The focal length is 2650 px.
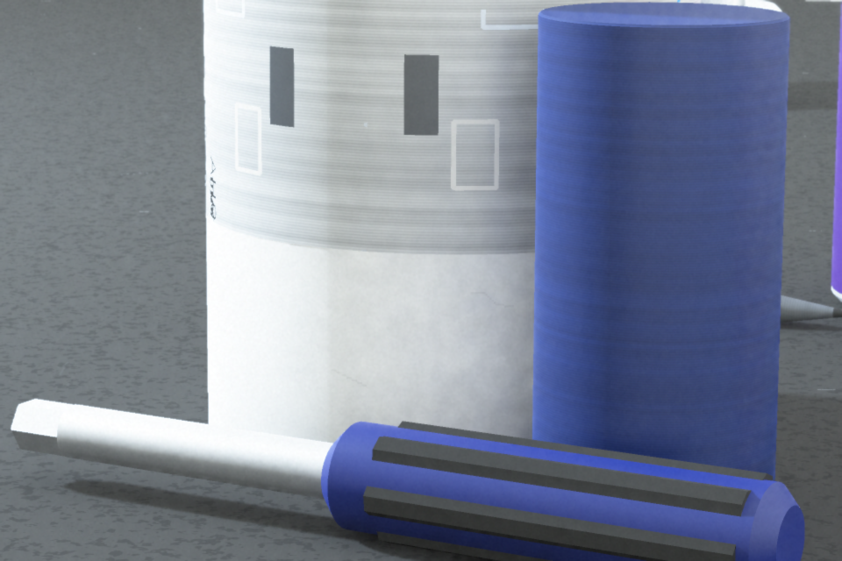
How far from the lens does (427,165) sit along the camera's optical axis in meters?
0.434

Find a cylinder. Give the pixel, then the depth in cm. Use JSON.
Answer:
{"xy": [660, 230], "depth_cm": 40.1}

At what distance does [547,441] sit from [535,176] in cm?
4.6

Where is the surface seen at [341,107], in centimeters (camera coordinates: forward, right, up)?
(43.6, -1.3, 2.8)

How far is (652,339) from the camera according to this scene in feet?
1.327

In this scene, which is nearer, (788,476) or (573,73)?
(573,73)

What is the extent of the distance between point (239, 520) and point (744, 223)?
0.094 meters

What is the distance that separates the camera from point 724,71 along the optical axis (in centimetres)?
39.8

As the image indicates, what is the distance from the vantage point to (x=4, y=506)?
0.433 meters

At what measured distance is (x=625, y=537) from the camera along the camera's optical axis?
38.5 cm

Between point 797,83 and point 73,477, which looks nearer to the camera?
point 73,477

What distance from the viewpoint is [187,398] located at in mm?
507

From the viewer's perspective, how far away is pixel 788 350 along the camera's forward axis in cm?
55.1

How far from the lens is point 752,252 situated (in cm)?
40.7

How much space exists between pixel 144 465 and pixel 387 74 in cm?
7.5

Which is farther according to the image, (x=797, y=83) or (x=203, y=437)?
(x=797, y=83)

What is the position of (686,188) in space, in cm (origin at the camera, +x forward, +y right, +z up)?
(40.0, 4.0, 1.4)

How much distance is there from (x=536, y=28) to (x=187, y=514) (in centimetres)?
9.7
